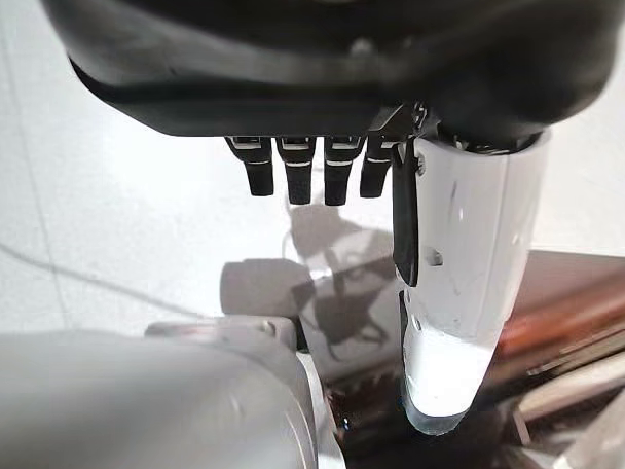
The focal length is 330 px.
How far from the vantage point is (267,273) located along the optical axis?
57.5cm

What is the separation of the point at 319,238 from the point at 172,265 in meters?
0.251

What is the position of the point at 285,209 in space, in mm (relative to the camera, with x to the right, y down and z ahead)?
(-48, -44, 591)

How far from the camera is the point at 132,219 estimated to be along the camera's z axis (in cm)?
57.2

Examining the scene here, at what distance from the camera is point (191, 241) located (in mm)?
574

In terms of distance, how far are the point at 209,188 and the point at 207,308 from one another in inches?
8.00

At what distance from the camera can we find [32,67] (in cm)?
58.5

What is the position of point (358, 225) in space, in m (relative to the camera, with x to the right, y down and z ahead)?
(0.082, -0.015, 0.594)

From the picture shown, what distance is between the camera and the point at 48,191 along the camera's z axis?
1.868 feet

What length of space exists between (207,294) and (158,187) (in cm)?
20.2

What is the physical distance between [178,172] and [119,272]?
191 millimetres

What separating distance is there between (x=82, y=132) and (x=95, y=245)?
19.9 cm

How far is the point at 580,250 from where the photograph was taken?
0.614 meters

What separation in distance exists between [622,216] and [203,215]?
0.787 metres

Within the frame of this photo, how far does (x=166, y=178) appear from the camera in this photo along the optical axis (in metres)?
0.584

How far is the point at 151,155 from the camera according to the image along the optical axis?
586 mm

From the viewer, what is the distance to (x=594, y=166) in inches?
24.89

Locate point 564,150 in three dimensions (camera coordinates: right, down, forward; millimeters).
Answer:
(492, -163, 633)
